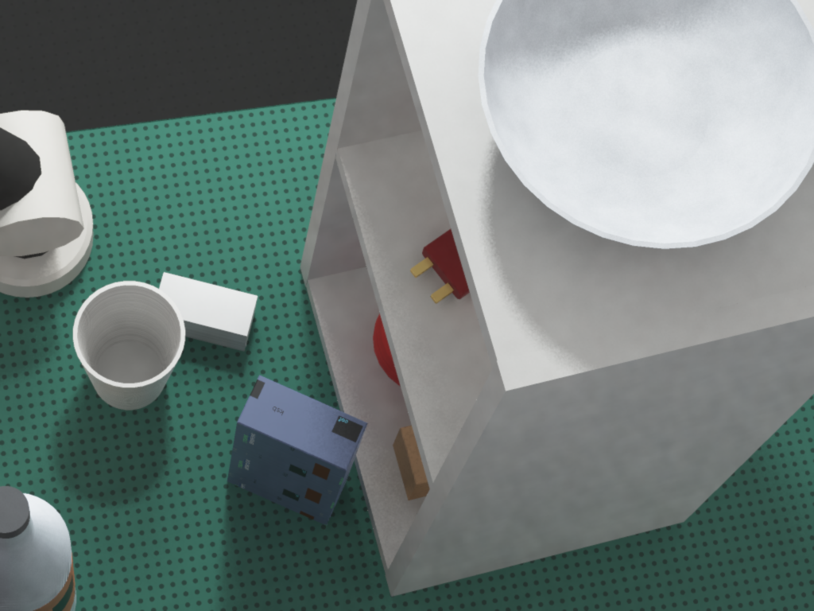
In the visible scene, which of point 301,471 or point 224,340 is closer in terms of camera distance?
point 301,471

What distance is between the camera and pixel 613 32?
51.74 inches

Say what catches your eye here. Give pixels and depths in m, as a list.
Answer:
- plug (444, 266): 1.547 m
- cup (129, 342): 1.824 m

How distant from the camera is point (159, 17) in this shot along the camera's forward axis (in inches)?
101.82

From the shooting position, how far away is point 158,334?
1.79 metres

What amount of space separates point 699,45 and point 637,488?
421 millimetres

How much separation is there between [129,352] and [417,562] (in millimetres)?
302

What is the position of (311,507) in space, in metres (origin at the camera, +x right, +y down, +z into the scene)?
(-0.072, 0.151, 1.768)

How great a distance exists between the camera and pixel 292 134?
6.224 ft

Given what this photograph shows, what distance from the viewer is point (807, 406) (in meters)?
1.88

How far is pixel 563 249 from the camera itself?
1276mm

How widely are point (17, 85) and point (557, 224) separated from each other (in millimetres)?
1372

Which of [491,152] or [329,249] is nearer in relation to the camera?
[491,152]

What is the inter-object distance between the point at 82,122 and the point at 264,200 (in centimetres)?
71.1

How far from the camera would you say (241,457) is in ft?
5.65

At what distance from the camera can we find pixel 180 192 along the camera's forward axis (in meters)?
1.87

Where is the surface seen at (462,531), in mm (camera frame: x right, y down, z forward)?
(38, 154, 1610)

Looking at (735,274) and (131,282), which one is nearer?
(735,274)
